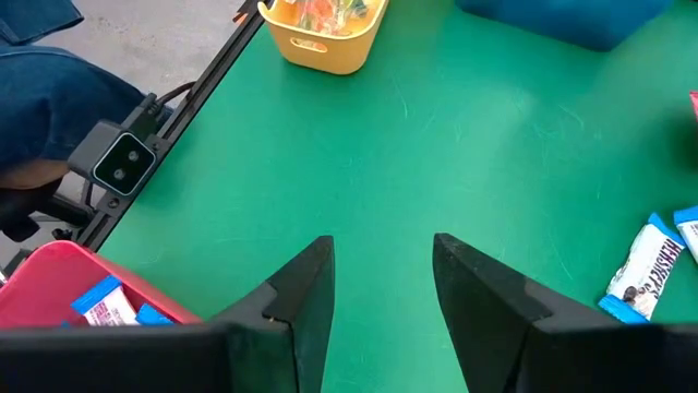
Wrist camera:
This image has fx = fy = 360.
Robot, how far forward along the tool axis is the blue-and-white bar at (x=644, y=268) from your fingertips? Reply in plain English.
The fingertips would come level with the blue-and-white bar at (x=644, y=268) after a forward move of 133 mm.
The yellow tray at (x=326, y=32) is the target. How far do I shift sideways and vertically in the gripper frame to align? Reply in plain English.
The in-plane displacement from the gripper axis to the yellow tray at (x=326, y=32) amounts to 30 mm left and 82 mm up.
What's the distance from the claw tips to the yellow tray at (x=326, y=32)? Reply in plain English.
Distance from the fingertips to the yellow tray at (x=326, y=32): 267 mm.
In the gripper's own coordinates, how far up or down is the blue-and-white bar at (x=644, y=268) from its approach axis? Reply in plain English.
Measured in the wrist cam image, the blue-and-white bar at (x=644, y=268)'s vertical distance from the end effector's aim line is 88 mm down.
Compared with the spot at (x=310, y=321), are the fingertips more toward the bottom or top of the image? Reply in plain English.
The fingertips are nearer the top of the image than the spot at (x=310, y=321).
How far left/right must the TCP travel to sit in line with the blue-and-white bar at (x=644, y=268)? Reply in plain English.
Taken left-right from the claw, the blue-and-white bar at (x=644, y=268) is located 213 mm right.
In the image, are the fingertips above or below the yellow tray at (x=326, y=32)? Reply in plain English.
In the image, the fingertips are below the yellow tray at (x=326, y=32).
